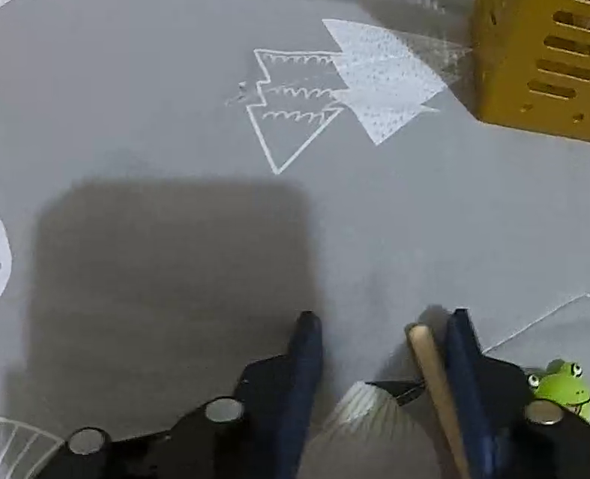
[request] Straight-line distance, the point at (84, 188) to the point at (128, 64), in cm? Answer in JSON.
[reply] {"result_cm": 6.7}
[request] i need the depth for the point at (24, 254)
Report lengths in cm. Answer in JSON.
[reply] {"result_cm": 14.5}
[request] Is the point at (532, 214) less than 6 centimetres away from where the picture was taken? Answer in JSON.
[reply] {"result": false}
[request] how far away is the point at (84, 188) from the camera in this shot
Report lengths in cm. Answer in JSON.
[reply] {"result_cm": 15.6}
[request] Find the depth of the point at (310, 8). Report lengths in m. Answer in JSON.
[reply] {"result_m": 0.198}
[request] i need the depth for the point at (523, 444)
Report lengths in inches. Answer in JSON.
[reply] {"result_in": 2.7}
